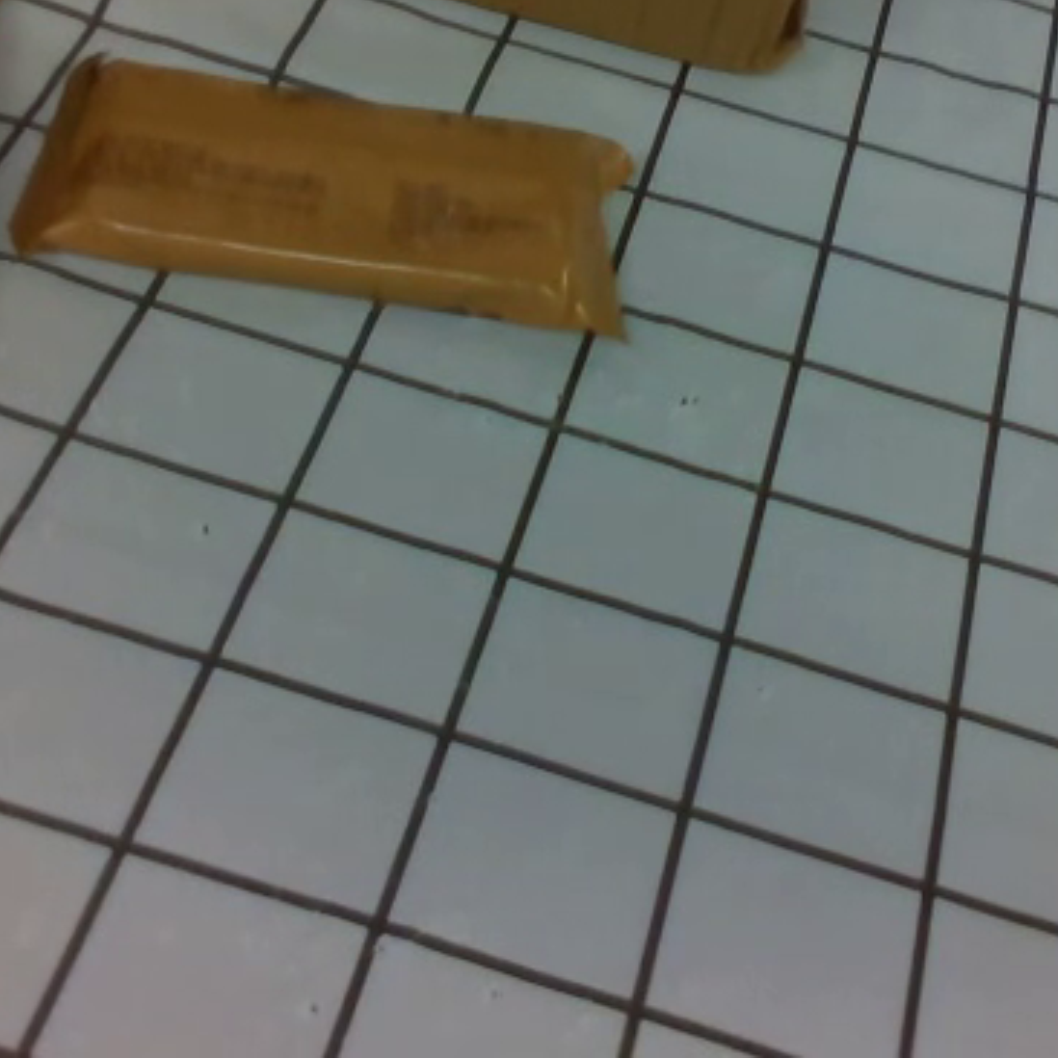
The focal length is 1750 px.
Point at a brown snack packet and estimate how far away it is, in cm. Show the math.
Position in the image: (171, 169)
Edge pixels: (43, 153), (601, 232)
Size in the image = sqrt((601 - 43)^2 + (232 - 153)^2) = 564 px
True size: about 12.7 cm
Distance = focal length * true size / size in the image = 1750 * 12.7 / 564 = 39.4 cm
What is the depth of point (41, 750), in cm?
32.6
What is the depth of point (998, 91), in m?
0.480
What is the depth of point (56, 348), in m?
0.381
